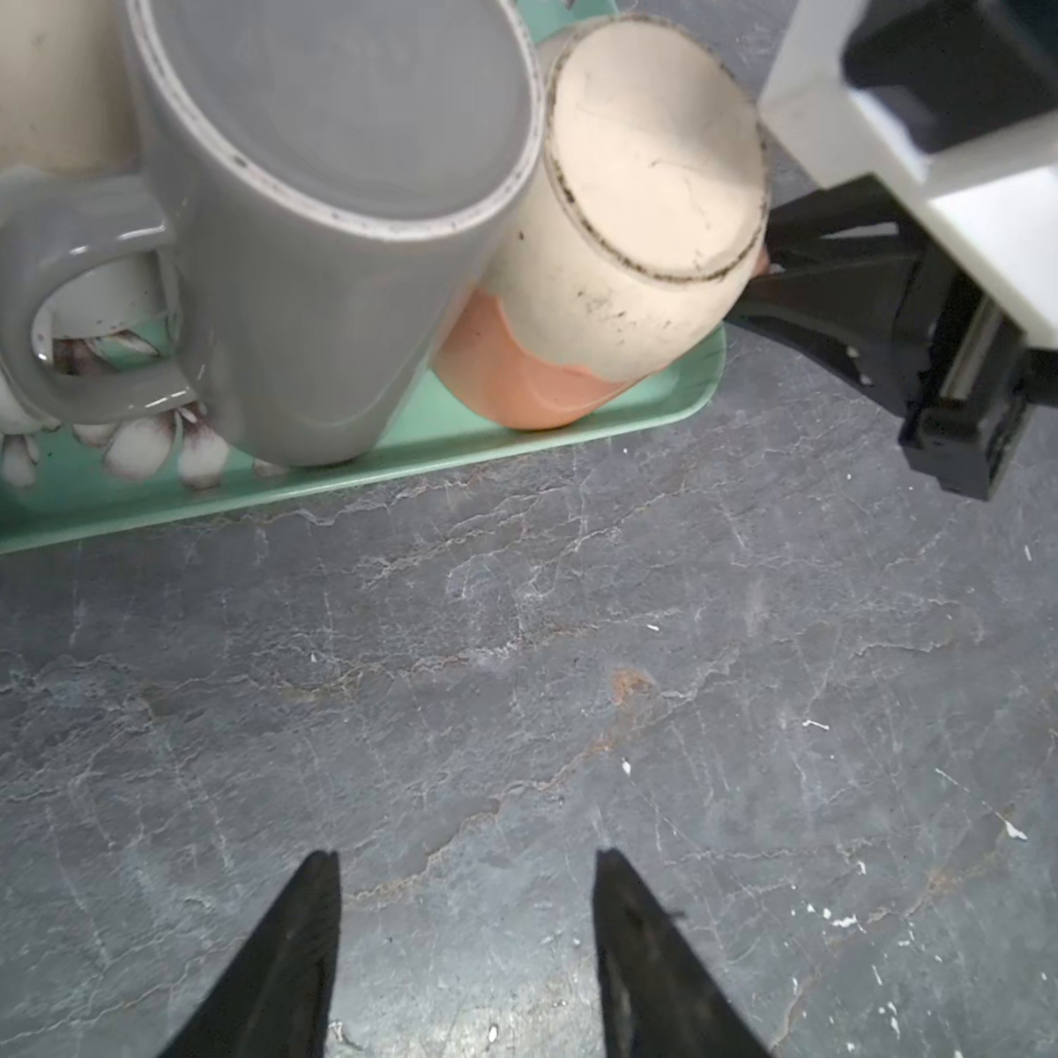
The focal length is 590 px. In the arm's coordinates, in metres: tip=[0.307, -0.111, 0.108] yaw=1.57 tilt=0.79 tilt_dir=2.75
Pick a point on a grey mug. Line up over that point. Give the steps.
Grey mug: pixel (324, 275)
Going straight down, the gripper lands at: (343, 792)
Offset right in the image ≈ -0.026 m
Offset up in the image ≈ 0.096 m
Image right, in the arm's axes = (cos(yaw), sin(yaw)) = (cos(1.57), sin(1.57)) = (0.001, 1.000)
Image up, in the arm's axes = (-sin(yaw), cos(yaw)) = (-1.000, 0.001)
Move = offset right × image right + offset up × image up = -0.026 × (0.001, 1.000) + 0.096 × (-1.000, 0.001) = (-0.096, -0.026) m
Goal = tip + move = (0.307, -0.111) + (-0.096, -0.026) = (0.211, -0.137) m
Length of the move = √((-0.096)² + (-0.026)²) = 0.099 m
Lined up before the move (within 0.02 m)? 0.099 ≥ 0.02, so no
